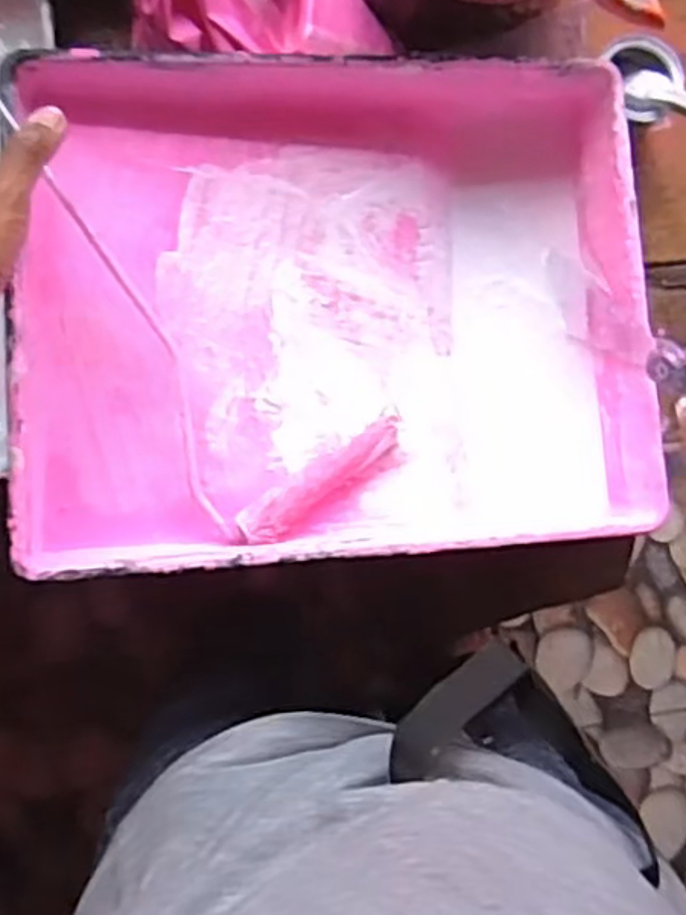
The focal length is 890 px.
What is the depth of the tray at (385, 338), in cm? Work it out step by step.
Edges: (10, 317), (650, 317)
Actual span ≈ 37.1 cm
Span in pixels = 650 - 10 = 640 px
Distance from the camera = focal length * actual span / span in pixels = 890 * 37.1 / 640 = 51.6 cm
